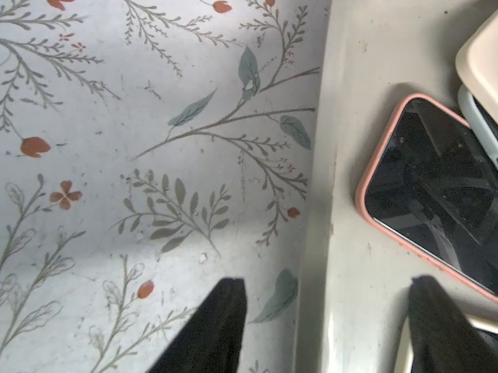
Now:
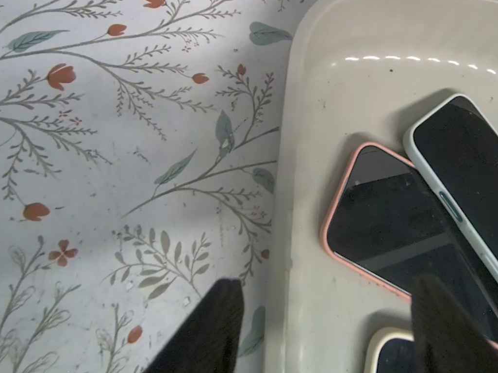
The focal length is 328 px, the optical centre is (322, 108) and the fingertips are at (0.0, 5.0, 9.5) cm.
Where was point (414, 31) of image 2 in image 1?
out of view
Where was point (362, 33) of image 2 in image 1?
out of view
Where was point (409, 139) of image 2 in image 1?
[465, 91]
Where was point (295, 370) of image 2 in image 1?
[323, 341]
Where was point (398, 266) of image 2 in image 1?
[442, 238]
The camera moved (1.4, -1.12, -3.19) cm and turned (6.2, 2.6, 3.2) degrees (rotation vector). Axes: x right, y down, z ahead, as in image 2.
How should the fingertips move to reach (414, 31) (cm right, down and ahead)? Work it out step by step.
In image 1: out of view, so can't triangulate
Depth by eye ≈ 23.7 cm
Right of the camera ≈ 6.7 cm
Down from the camera ≈ -5.3 cm
From the fingertips = (right, down, depth) - fingertips = (6.7, -5.3, 23.7) - (0.0, 5.0, 9.5) = (6.7, -10.3, 14.2) cm
Between the fingers? no
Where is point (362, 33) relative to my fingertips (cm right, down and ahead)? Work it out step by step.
In image 1: out of view, so can't triangulate
Depth by eye ≈ 23.1 cm
Right of the camera ≈ 2.9 cm
Down from the camera ≈ -5.0 cm
From the fingertips = (right, down, depth) - fingertips = (2.9, -5.0, 23.1) - (0.0, 5.0, 9.5) = (2.9, -10.0, 13.6) cm
Between the fingers? no
